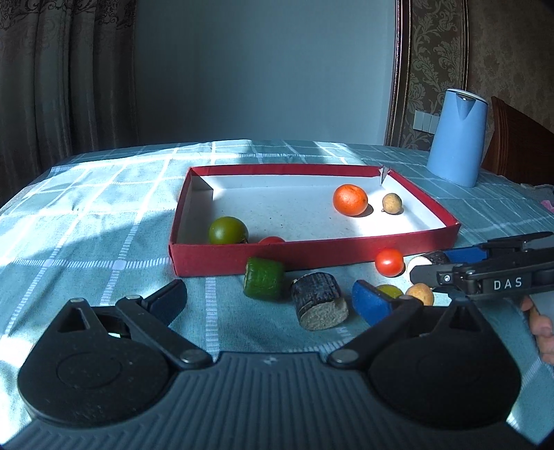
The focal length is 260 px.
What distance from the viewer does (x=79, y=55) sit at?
1.969ft

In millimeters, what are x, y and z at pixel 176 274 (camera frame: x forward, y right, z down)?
(203, -78, 46)

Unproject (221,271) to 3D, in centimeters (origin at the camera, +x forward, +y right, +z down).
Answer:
(20.5, -4.0, 4.2)

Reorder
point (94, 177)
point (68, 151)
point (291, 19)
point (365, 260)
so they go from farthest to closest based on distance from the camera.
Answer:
1. point (291, 19)
2. point (68, 151)
3. point (94, 177)
4. point (365, 260)

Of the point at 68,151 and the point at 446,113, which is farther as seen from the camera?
the point at 68,151

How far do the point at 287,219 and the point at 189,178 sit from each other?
0.144 m

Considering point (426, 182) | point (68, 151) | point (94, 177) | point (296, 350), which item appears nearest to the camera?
point (296, 350)

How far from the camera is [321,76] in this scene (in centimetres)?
101.6

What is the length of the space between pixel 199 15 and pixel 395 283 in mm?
1292

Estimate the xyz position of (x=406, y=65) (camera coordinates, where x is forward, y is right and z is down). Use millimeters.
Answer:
(850, 583, -659)

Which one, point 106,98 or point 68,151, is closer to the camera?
point 68,151

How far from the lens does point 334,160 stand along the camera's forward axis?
0.521 m

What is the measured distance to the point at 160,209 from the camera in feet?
0.990

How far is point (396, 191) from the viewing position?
0.381 metres

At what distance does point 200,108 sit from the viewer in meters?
1.113

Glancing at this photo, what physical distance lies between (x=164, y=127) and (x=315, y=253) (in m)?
1.204

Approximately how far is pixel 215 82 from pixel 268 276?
1.133 metres

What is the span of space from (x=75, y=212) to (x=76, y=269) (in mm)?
130

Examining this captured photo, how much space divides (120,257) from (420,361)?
0.249 metres

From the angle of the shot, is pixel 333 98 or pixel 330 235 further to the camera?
pixel 333 98

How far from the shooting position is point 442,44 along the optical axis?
772mm

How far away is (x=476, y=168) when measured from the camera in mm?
483

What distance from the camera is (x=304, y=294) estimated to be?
162 mm
